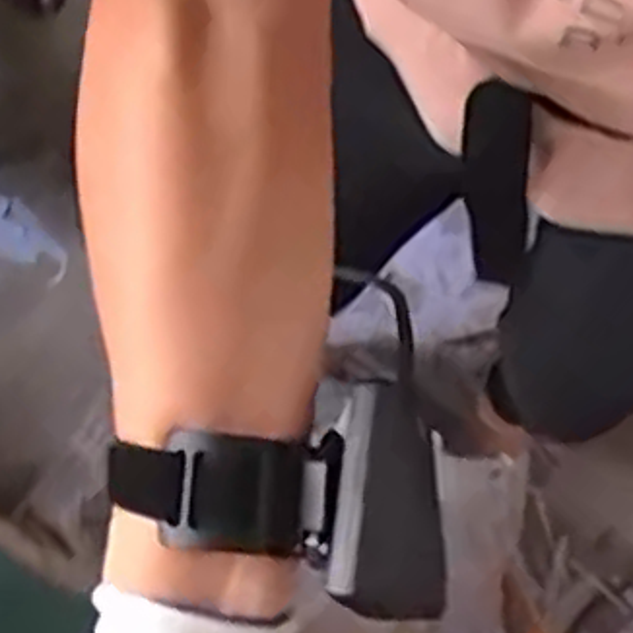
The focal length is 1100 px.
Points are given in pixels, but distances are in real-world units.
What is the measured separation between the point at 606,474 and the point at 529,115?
0.966 metres

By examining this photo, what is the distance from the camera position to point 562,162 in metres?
0.510

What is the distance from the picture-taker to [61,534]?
1.003 metres

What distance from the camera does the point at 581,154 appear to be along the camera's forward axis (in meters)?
0.505

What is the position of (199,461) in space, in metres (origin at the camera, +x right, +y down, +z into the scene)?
(-0.036, 0.044, 0.334)

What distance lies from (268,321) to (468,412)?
1.013 meters

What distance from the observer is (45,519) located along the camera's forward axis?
3.305 feet

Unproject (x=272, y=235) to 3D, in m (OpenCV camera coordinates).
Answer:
(-0.014, -0.025, 0.338)

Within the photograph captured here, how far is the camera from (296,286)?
1.144 feet

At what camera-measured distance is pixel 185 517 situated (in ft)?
1.091

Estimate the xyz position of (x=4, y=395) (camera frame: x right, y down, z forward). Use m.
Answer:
(-0.384, 0.097, 1.326)

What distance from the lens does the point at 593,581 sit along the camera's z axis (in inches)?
52.51

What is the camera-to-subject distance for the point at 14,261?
136.5cm

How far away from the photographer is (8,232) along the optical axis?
4.591ft
